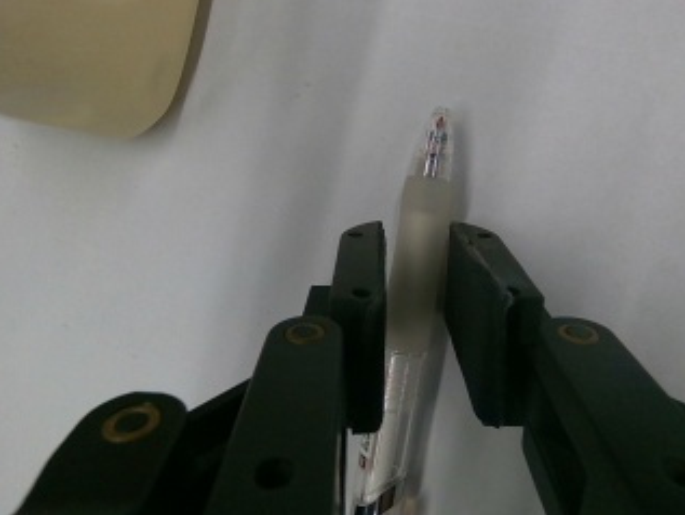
The distance from the camera to the slim pen seen at column 418, row 228 is 9.2 centimeters.
Pixel column 204, row 470 lies at roughly 5.9 centimeters from the camera.
Pixel column 536, row 213 has a depth from the camera of 10.2 centimeters.
Pixel column 61, row 407 appears at a camera distance of 15.6 centimeters.
Looking at pixel column 35, row 262 and pixel column 642, row 29, what sits nearer the lens is pixel column 642, row 29.
A string stretched from pixel column 642, row 29 to the slim pen seen at column 418, row 228 would measure 6.5 centimeters.
The depth of pixel column 405, row 405 is 9.9 centimeters.
